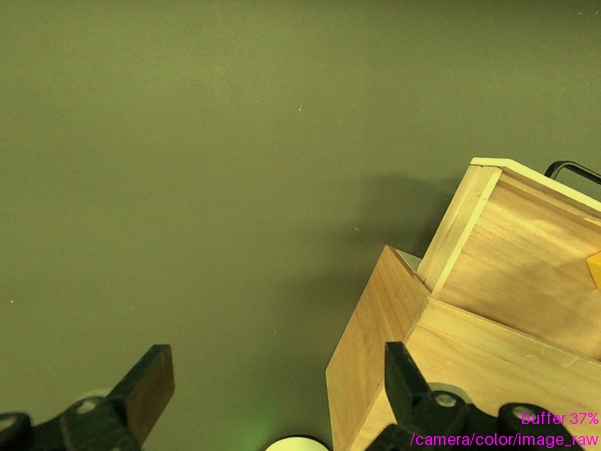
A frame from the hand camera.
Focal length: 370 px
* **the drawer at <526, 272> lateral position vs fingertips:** right 30.5 cm
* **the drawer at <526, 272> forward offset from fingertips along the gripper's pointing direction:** 31.4 cm
